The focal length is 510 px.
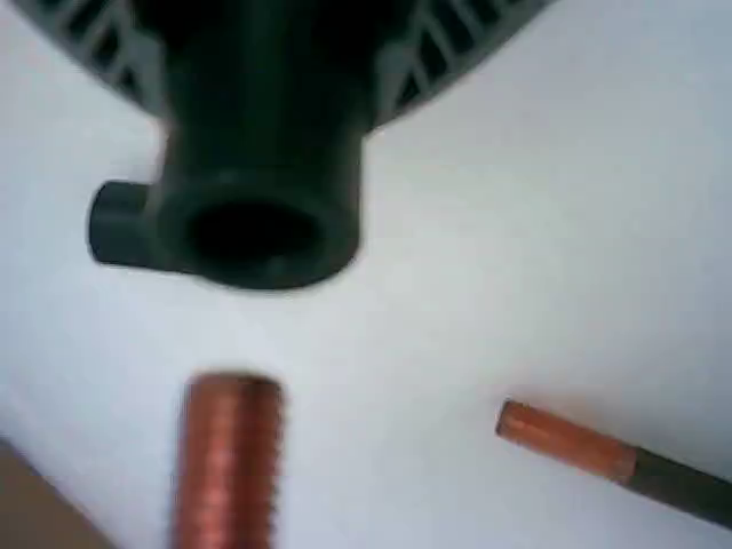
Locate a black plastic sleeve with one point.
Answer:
(257,195)

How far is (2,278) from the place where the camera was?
0.211 metres
